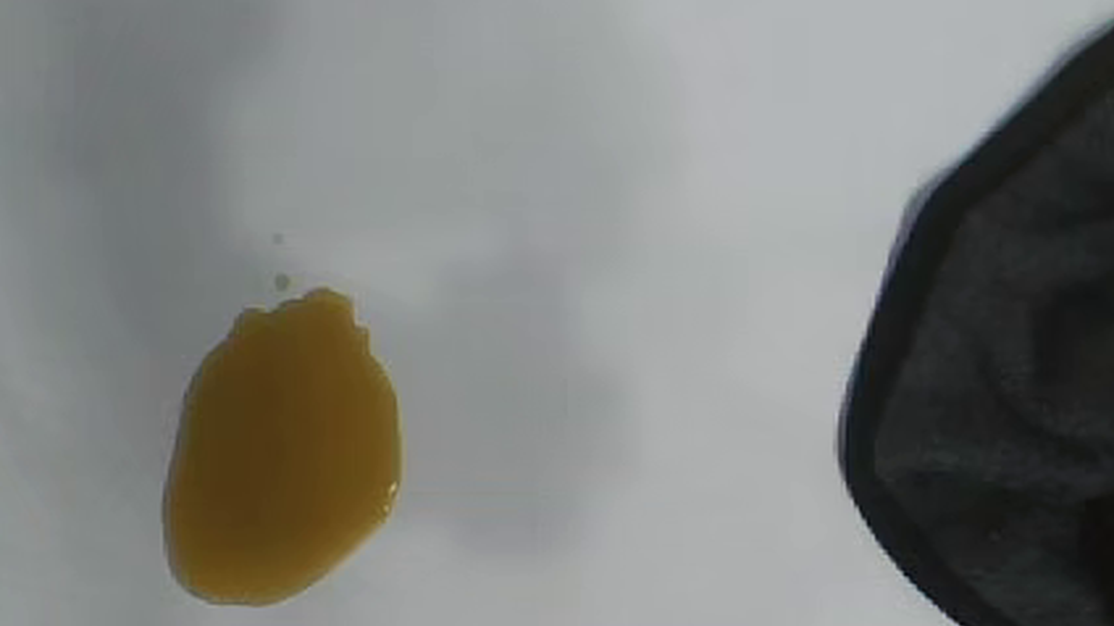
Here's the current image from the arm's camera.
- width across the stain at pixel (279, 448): 5.2 cm
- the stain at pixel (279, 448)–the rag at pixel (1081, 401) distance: 15.9 cm
